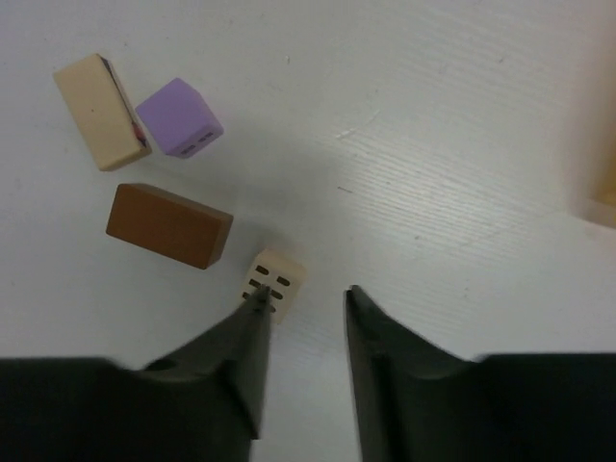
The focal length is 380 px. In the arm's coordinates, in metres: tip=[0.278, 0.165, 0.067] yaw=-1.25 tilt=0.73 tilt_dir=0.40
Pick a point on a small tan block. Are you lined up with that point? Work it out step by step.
Small tan block: at (274, 279)
Spot straight below the gripper: (318, 256)
Gap right in the image ≈ -0.021 m
Gap up in the image ≈ -0.008 m
Image right, in the arm's axes = (cos(yaw), sin(yaw)) = (cos(-1.25), sin(-1.25)) = (0.315, -0.949)
Image up, in the arm's axes = (-sin(yaw), cos(yaw)) = (0.949, 0.315)
Move = gap right * image right + gap up * image up = -0.021 * (0.315, -0.949) + (-0.008) * (0.949, 0.315) = (-0.014, 0.017) m
Target = tip + move = (0.278, 0.165) + (-0.014, 0.017) = (0.264, 0.182) m
Distance to move = sqrt((-0.014)^2 + 0.017^2) = 0.022 m
Lined up (within 0.02 m)? 0.022 >= 0.02, so no
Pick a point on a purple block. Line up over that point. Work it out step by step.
Purple block: at (180, 117)
Spot straight below the gripper: (318, 256)
Gap right in the image ≈ -0.070 m
Gap up in the image ≈ 0.079 m
Image right, in the arm's axes = (cos(yaw), sin(yaw)) = (cos(-1.25), sin(-1.25)) = (0.315, -0.949)
Image up, in the arm's axes = (-sin(yaw), cos(yaw)) = (0.949, 0.315)
Move = gap right * image right + gap up * image up = -0.070 * (0.315, -0.949) + 0.079 * (0.949, 0.315) = (0.053, 0.091) m
Target = tip + move = (0.278, 0.165) + (0.053, 0.091) = (0.331, 0.256) m
Distance to move = sqrt(0.053^2 + 0.091^2) = 0.105 m
Lined up already (within 0.02 m)? 0.105 >= 0.02, so no
